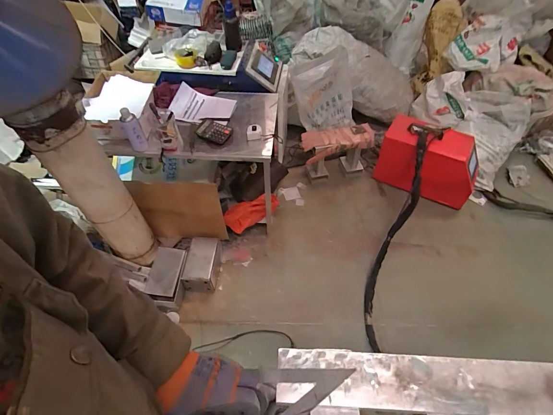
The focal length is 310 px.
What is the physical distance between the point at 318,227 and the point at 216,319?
2.230 feet

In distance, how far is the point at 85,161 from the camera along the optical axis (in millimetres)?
1075

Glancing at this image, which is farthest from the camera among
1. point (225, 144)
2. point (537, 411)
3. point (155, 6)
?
point (155, 6)

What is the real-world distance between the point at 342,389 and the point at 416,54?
2336 millimetres

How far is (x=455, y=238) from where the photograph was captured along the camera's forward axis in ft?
5.413

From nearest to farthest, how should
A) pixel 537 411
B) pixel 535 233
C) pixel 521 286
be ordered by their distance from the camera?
pixel 537 411 → pixel 521 286 → pixel 535 233

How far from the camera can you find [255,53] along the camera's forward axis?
144.7 cm

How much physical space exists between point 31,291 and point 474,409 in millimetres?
739

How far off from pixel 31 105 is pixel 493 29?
2.386m

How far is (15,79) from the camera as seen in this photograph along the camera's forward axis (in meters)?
0.806

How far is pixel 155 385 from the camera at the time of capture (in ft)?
1.312

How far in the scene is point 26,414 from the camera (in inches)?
7.65

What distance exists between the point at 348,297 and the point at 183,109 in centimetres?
112.3

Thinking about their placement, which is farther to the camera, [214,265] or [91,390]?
[214,265]

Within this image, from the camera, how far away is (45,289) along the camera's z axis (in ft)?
0.843

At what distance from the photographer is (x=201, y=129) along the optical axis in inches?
49.50

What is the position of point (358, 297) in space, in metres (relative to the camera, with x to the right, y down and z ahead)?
(0.378, 0.414, 1.422)

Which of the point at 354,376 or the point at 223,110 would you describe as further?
the point at 223,110

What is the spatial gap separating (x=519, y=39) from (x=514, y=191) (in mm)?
973

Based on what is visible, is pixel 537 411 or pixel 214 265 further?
pixel 214 265

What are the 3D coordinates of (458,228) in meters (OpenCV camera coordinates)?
(0.998, 0.117, 1.685)

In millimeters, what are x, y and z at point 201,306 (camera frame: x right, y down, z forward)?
(-348, 462, 1434)

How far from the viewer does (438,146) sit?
1.590 metres
